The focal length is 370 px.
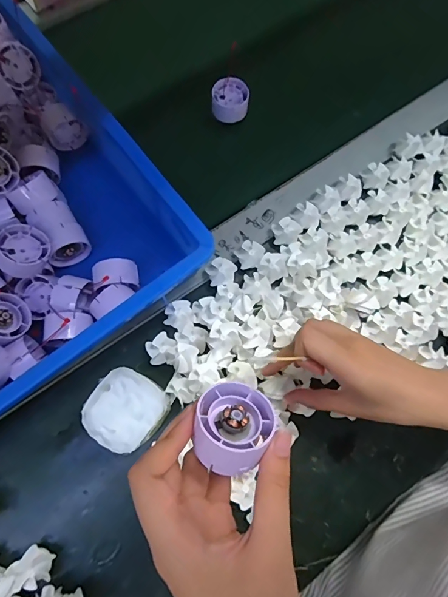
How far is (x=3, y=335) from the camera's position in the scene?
1.126ft

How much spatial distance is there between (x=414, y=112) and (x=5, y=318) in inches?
21.89

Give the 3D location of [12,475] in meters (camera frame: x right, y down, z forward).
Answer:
(-0.210, 0.177, 0.364)

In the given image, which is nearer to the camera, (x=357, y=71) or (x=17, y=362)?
(x=17, y=362)

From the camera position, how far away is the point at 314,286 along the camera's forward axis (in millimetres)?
385

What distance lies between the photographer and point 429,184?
17.31 inches

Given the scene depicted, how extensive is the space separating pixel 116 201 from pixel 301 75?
3.167 feet

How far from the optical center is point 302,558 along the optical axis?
355 mm

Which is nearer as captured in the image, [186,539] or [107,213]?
[186,539]

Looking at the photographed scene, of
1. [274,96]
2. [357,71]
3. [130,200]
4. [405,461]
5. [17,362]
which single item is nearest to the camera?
[17,362]

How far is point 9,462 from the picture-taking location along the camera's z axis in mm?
365

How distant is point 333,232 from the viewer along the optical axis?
42.8cm

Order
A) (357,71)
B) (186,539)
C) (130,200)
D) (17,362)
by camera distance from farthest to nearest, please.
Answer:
(357,71) > (130,200) > (17,362) > (186,539)

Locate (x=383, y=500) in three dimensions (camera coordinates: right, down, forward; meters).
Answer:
(0.162, 0.205, 0.372)

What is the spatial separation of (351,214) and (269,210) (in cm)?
9.6

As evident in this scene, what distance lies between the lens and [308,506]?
1.204ft

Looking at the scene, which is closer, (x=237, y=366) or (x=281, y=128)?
(x=237, y=366)

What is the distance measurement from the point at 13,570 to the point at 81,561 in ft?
0.186

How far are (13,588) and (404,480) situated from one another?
15.08 inches

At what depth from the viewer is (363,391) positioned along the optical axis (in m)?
0.289

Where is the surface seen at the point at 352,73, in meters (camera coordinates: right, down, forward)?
(0.370, -0.647, 1.054)

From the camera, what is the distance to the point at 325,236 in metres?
0.424

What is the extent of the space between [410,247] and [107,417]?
36.9cm
